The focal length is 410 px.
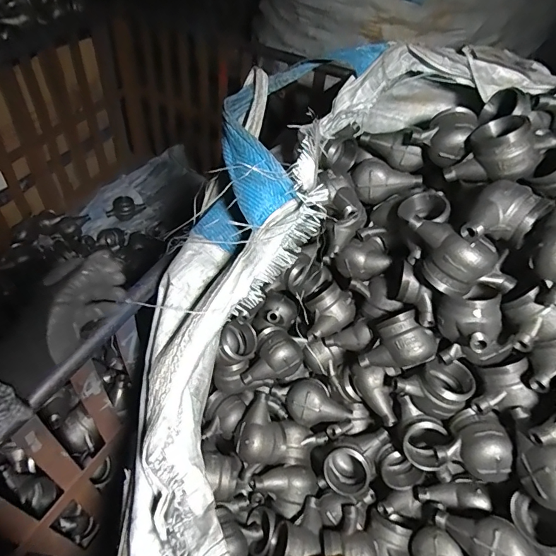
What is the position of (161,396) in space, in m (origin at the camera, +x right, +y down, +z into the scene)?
(-0.148, 0.148, 0.514)

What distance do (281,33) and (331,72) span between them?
0.682 meters

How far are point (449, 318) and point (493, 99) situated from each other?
0.394m

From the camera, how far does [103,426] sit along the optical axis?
29.90 inches

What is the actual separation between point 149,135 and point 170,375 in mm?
1538

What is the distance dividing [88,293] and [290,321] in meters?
0.495

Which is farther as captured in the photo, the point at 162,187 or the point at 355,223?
the point at 162,187

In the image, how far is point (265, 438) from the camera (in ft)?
2.608

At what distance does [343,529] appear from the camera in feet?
2.403

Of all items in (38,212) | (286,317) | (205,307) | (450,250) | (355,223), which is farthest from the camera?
(38,212)

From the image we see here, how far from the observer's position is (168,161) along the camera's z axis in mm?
1827

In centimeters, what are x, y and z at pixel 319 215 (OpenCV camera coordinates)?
(5.3, -8.5, 55.4)

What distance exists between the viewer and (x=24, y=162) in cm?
135.8

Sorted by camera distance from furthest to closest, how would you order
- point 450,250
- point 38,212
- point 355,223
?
point 38,212 > point 355,223 > point 450,250

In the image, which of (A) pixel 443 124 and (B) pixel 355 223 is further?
(B) pixel 355 223

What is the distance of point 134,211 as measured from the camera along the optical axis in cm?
159.3

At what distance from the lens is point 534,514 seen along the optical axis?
0.720 m

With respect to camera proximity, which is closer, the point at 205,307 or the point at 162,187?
the point at 205,307

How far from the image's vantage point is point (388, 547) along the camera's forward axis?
0.748 meters

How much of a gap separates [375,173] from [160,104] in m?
1.219

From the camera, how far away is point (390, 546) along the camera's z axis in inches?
29.47

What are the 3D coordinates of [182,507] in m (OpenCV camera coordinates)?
(-0.113, 0.261, 0.483)

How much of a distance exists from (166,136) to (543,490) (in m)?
1.693
